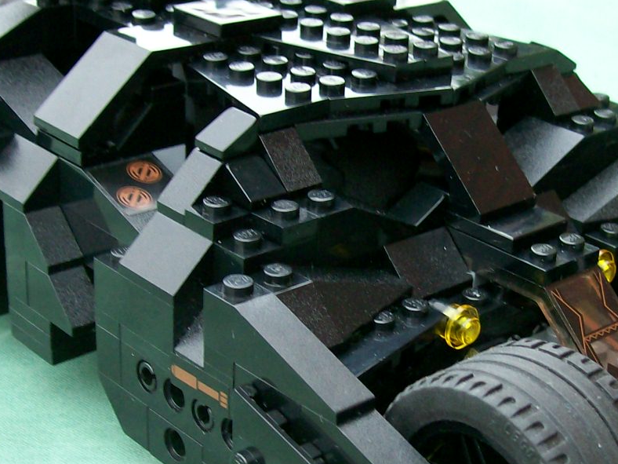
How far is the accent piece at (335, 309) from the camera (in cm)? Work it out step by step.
Opposite edges: (318, 338), (398, 277)
Actual size ≈ 1.7 cm
Apparent size = √((398 - 318)² + (338 - 277)²) = 101 px
Focal length ≈ 1300 px
Distance from the camera = focal length · actual size / apparent size = 1300 · 1.7 / 101 = 21.9 cm
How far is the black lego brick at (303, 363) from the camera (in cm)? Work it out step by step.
Opposite edges: (251, 298), (356, 407)
Actual size ≈ 2.4 cm
Apparent size = √((356 - 251)² + (407 - 298)²) = 151 px
Distance from the camera = focal length · actual size / apparent size = 1300 · 2.4 / 151 = 20.7 cm
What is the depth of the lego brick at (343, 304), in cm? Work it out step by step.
Opposite edges: (318, 338), (398, 277)
Actual size ≈ 1.7 cm
Apparent size = √((398 - 318)² + (338 - 277)²) = 101 px
Distance from the camera = focal length · actual size / apparent size = 1300 · 1.7 / 101 = 21.9 cm
